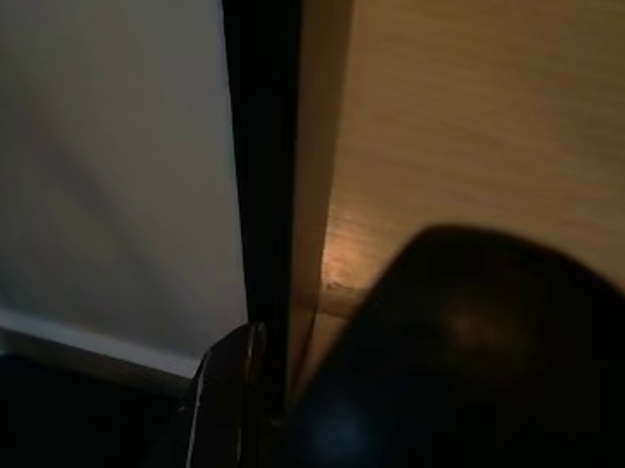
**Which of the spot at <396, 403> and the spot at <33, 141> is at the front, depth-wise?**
the spot at <396, 403>

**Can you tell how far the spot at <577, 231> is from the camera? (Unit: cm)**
83.5 centimetres

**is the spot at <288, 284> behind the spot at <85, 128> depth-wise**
yes

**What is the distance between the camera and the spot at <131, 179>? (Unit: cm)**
38.4 centimetres

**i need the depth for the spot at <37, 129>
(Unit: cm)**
36.0 centimetres

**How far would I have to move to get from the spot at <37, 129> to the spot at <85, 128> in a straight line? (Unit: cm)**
3.2 centimetres

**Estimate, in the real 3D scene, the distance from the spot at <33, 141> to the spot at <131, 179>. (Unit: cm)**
5.7 centimetres

